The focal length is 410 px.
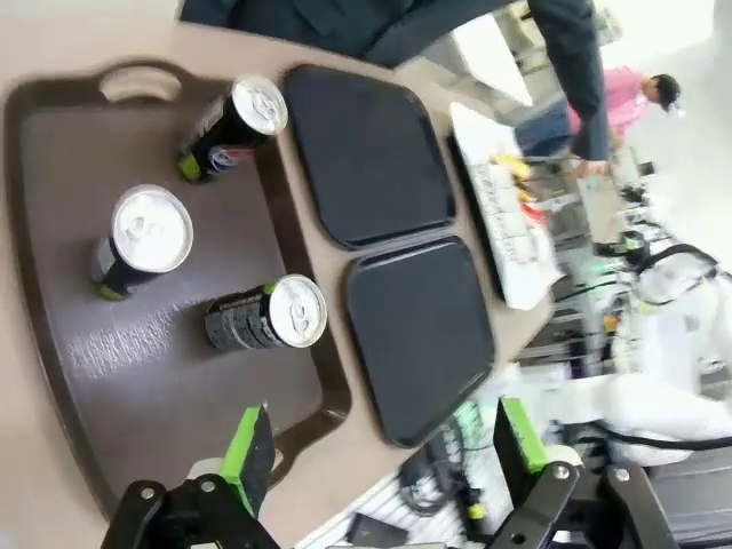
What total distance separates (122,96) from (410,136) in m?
0.471

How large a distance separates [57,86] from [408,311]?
507mm

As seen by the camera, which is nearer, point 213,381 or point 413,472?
point 213,381

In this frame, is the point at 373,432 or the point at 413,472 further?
the point at 413,472

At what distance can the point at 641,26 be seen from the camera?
2.880 m

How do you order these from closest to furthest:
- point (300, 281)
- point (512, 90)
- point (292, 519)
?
point (300, 281) → point (292, 519) → point (512, 90)

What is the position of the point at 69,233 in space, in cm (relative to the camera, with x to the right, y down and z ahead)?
(-24.5, -3.8, 27.9)

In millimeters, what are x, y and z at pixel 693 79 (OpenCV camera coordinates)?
(3101, -1899, 2681)

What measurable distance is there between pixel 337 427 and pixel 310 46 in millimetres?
562

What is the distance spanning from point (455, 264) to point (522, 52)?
3450 millimetres

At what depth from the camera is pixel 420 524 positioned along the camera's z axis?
2.384ft

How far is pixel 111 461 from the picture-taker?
0.892 ft

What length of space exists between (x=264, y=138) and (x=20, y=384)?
0.279 m

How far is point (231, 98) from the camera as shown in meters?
0.284

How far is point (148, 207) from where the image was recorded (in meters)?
0.225

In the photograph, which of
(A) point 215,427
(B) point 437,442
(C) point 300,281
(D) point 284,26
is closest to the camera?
(C) point 300,281

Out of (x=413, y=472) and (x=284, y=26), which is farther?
(x=413, y=472)

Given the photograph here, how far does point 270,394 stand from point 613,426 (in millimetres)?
844

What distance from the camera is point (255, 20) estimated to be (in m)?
0.520

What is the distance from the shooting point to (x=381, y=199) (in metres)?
0.583

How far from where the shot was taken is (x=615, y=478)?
0.079 meters

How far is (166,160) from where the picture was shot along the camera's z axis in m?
0.355

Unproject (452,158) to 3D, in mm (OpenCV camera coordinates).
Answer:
(169, -239, 778)
